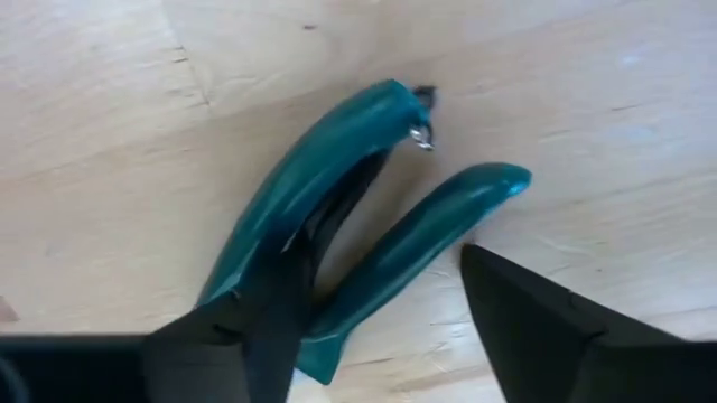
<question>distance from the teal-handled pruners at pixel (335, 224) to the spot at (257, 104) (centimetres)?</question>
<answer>It comes to 3.6 cm.</answer>
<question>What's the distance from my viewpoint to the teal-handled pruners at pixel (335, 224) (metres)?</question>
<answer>I'd say 0.097 m.</answer>
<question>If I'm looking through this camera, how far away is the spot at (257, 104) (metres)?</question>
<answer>That's 0.091 m.</answer>
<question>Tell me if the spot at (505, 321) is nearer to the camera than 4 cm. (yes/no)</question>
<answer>no</answer>
